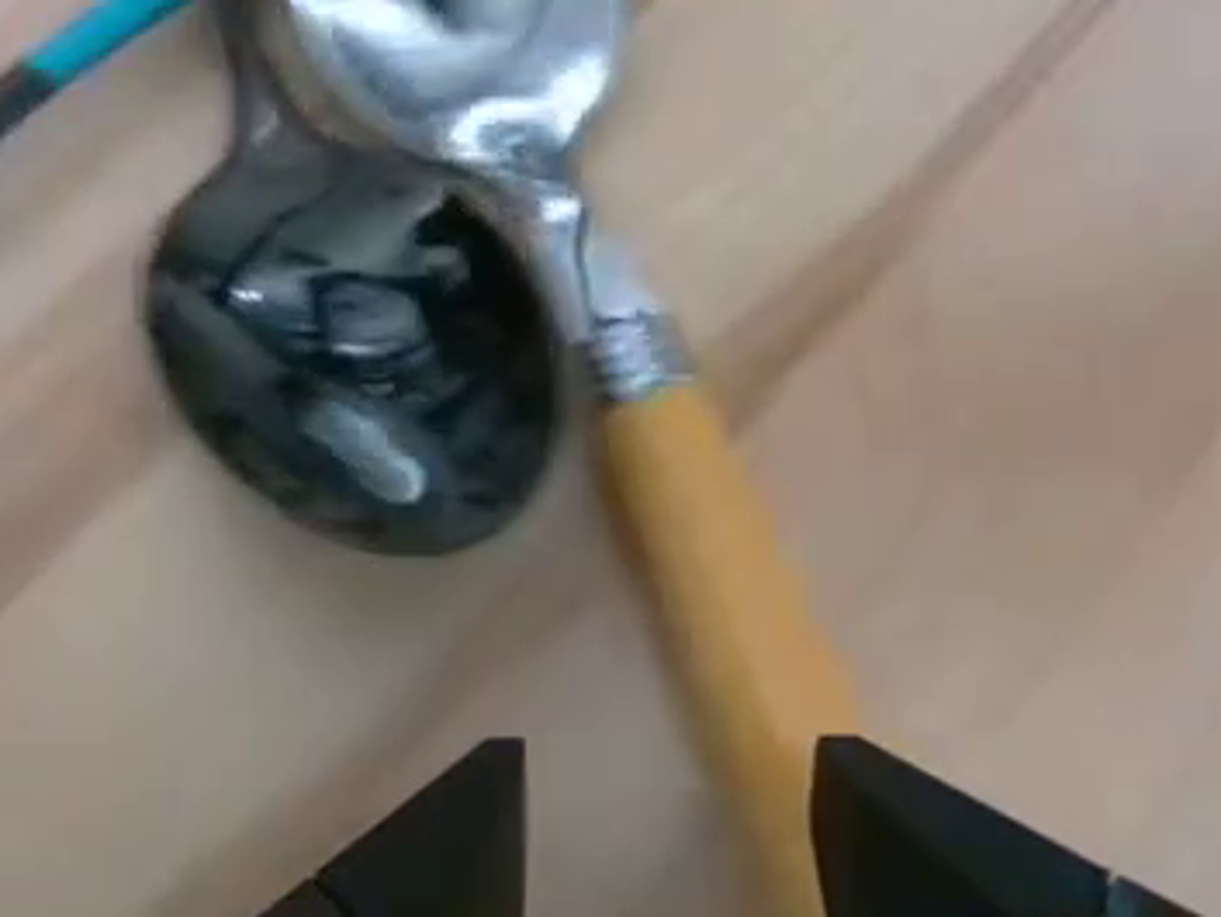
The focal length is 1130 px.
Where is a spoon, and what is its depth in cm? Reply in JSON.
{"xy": [340, 302], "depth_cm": 10.9}
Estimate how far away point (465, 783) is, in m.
0.09
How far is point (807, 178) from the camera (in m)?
0.15
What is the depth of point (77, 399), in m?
0.13
